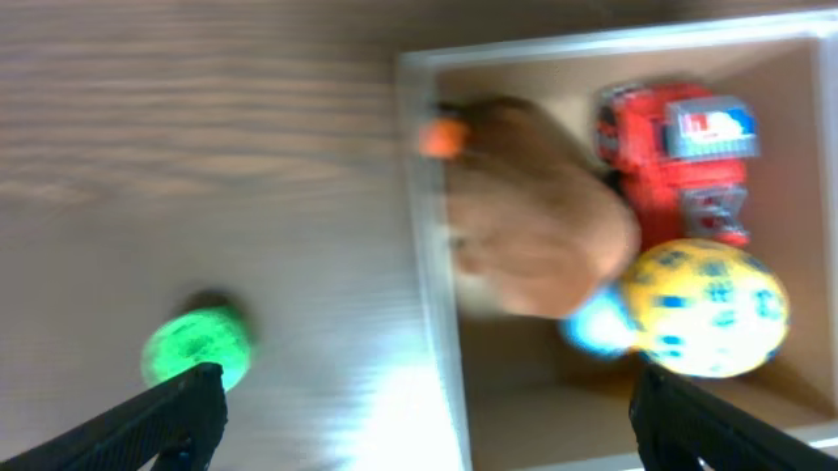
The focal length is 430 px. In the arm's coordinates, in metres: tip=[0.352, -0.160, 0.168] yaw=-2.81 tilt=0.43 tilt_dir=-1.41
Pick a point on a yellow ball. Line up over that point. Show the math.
Yellow ball: pixel (702, 292)
Spot straight below the gripper: (398, 278)
Offset right in the picture ≈ 0.132 m
Offset up in the picture ≈ 0.008 m (as if seen from straight overhead; perspective puts the point's pixel below the landing spot)
Picture right, in the arm's axes = (cos(yaw), sin(yaw)) = (cos(-2.81), sin(-2.81)) = (-0.946, -0.326)
Picture up, in the arm's axes = (-sin(yaw), cos(yaw)) = (0.326, -0.946)
Move = offset right * picture right + offset up * picture up = 0.132 * (-0.946, -0.326) + 0.008 * (0.326, -0.946) = (-0.122, -0.051) m
Target = tip + move = (0.352, -0.160) + (-0.122, -0.051) = (0.230, -0.211) m
Length of the move = sqrt((-0.122)^2 + (-0.051)^2) = 0.132 m
Already lined up (within 0.02 m)? 0.132 >= 0.02, so no
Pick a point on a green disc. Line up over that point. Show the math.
Green disc: pixel (202, 338)
Spot straight below the gripper: (398, 278)
Offset right in the picture ≈ -0.114 m
Offset up in the picture ≈ -0.032 m
Picture right, in the arm's axes = (cos(yaw), sin(yaw)) = (cos(-2.81), sin(-2.81)) = (-0.946, -0.326)
Picture up, in the arm's axes = (-sin(yaw), cos(yaw)) = (0.326, -0.946)
Move = offset right * picture right + offset up * picture up = -0.114 * (-0.946, -0.326) + (-0.032) * (0.326, -0.946) = (0.097, 0.067) m
Target = tip + move = (0.352, -0.160) + (0.097, 0.067) = (0.449, -0.093) m
Length of the move = sqrt(0.097^2 + 0.067^2) = 0.118 m
Already lined up (within 0.02 m)? 0.118 >= 0.02, so no
